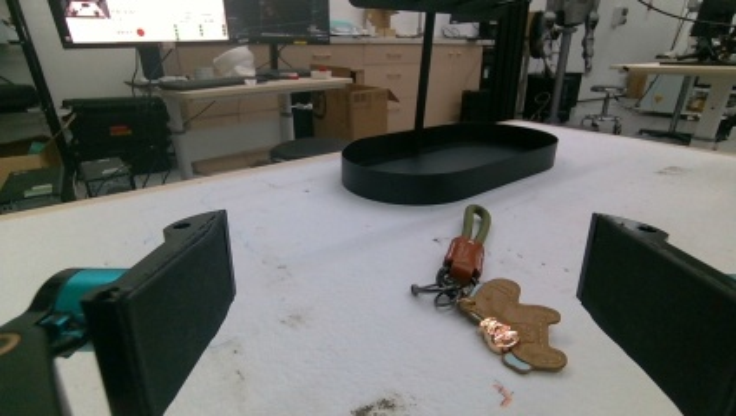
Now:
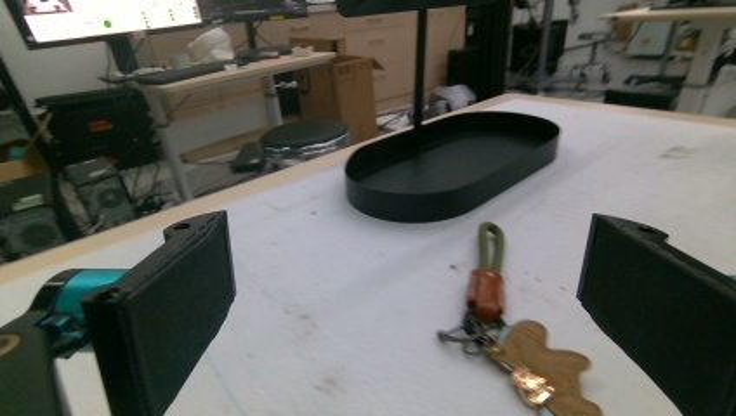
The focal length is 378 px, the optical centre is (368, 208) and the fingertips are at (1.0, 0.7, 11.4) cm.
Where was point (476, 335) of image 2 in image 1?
[448, 287]
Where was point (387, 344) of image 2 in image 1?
[359, 293]
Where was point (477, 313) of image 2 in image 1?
[452, 272]
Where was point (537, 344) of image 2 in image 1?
[508, 298]
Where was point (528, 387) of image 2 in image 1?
[495, 333]
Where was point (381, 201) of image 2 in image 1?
[372, 183]
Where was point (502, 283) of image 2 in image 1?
[482, 252]
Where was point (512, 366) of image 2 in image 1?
[481, 316]
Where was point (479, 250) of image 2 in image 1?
[463, 226]
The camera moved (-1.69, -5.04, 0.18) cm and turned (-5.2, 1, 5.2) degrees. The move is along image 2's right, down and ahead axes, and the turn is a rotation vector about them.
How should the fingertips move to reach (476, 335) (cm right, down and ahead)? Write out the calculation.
Same point in image 1: (448, 287)
Lens distortion: small
Without the rotation = (448, 287) rotated by (5.2, -1, -5.2) degrees = (445, 244)
Parallax in y = 244 - 335 = -91 px
Pixels from centre = 244 - 208 = 36 px
Depth = (focal length * move down - pixels from centre * move ahead) / parallax = (378 * (-5.04) - 36 * 0.18) / (-91) = (-1905.12 - 6.48) / (-91) = -1911.6 / (-91) = 21.0 cm
Right of the camera = (x - centre x) * depth / focal length = (476 - 368) * 21.0 / 378 = 6.0 cm
Down from the camera = (y - centre y) * depth / focal length = (335 - 208) * 21.0 / 378 = 7.1 cm
Offset = (right, down, depth) - fingertips = (6.0, 7.1, 21.0) - (1.0, 0.7, 11.4) = (5.0, 6.4, 9.6) cm
Is that point where the fingertips would close? no
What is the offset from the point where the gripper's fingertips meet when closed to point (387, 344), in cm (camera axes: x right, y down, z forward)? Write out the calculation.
Same point in image 1: (359, 293)
Lens distortion: small
Without the rotation = (359, 293) rotated by (5.2, -1, -5.2) degrees = (359, 258)
Parallax in y = 258 - 344 = -86 px
Pixels from centre = 258 - 208 = 50 px
Depth = (focal length * move down - pixels from centre * move ahead) / parallax = (378 * (-5.04) - 50 * 0.18) / (-86) = (-1905.12 - 9) / (-86) = -1914.12 / (-86) = 22.3 cm
Right of the camera = (x - centre x) * depth / focal length = (387 - 368) * 22.3 / 378 = 1.1 cm
Down from the camera = (y - centre y) * depth / focal length = (344 - 208) * 22.3 / 378 = 8.0 cm
Offset = (right, down, depth) - fingertips = (1.1, 8.0, 22.3) - (1.0, 0.7, 11.4) = (0.1, 7.3, 10.9) cm
Is that point where the fingertips would close? no
